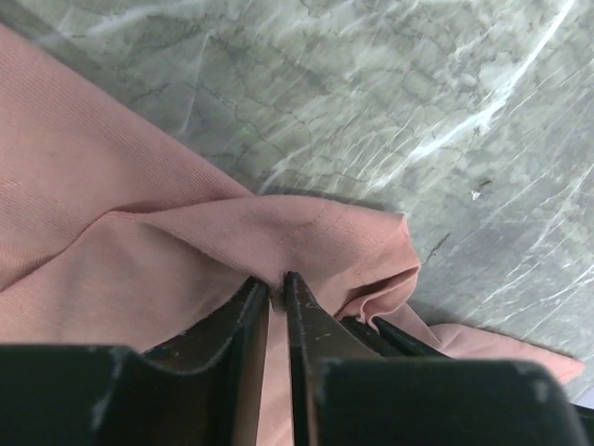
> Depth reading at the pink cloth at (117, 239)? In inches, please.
That's 4.6in.
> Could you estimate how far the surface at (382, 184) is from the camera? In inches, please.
The surface at (382, 184) sits about 6.6in away.
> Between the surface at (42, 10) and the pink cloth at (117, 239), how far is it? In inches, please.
2.3in or so.
